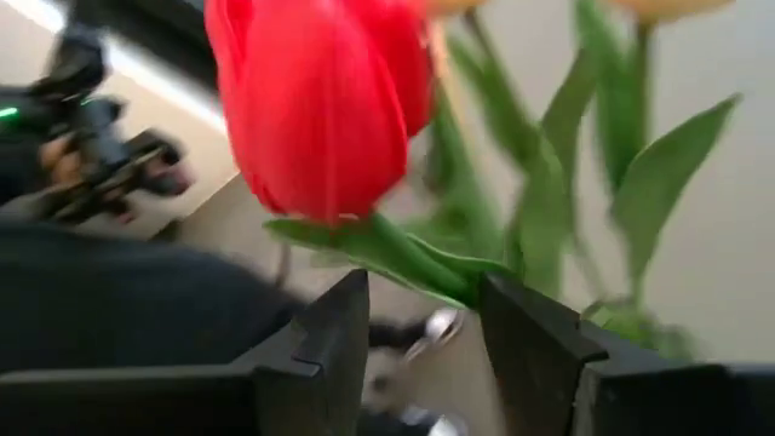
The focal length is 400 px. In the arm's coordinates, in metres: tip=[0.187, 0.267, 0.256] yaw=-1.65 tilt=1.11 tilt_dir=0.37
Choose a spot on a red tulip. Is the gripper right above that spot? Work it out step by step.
Red tulip: pixel (317, 103)
Going straight down, the gripper lands at: (653, 402)
Error right in the picture ≈ 0.009 m (as if seen from straight overhead; perspective puts the point's pixel left of the landing spot)
Error up in the picture ≈ 0.021 m
Picture right, in the arm's axes = (cos(yaw), sin(yaw)) = (cos(-1.65), sin(-1.65)) = (-0.079, -0.997)
Picture up, in the arm's axes = (-sin(yaw), cos(yaw)) = (0.997, -0.079)
Move = error right × picture right + error up × picture up = 0.009 × (-0.079, -0.997) + 0.021 × (0.997, -0.079) = (0.020, -0.011) m
Goal = tip + move = (0.187, 0.267) + (0.020, -0.011) = (0.207, 0.256) m
Distance to move = √(0.020² + (-0.011)²) = 0.023 m
Lined up (within 0.02 m)? 0.023 ≥ 0.02, so no
